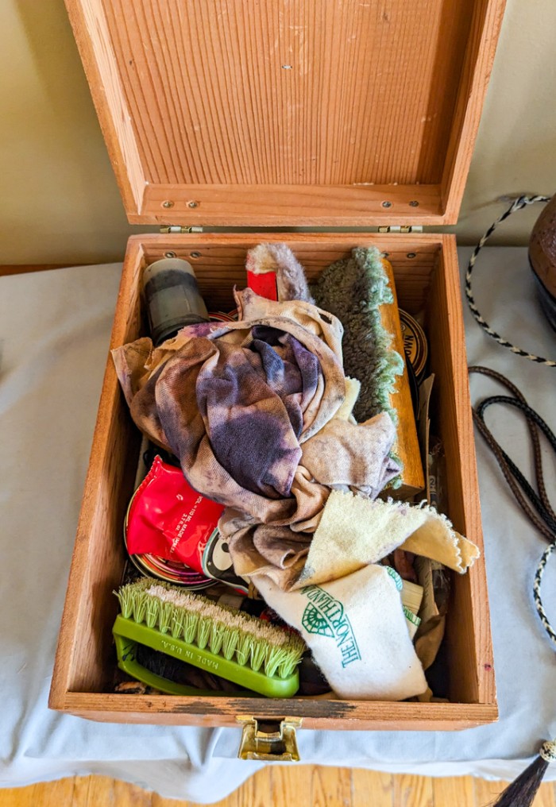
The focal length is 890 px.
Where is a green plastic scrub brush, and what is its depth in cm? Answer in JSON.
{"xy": [204, 641], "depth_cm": 62.5}
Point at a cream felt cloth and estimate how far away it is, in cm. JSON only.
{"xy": [378, 538], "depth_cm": 62.5}
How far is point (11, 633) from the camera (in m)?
0.750
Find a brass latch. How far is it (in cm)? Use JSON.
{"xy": [268, 739], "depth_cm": 60.7}
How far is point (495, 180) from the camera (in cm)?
80.8
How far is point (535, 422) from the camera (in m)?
0.791
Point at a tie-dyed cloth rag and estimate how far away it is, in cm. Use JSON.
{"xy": [257, 412], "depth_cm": 63.1}
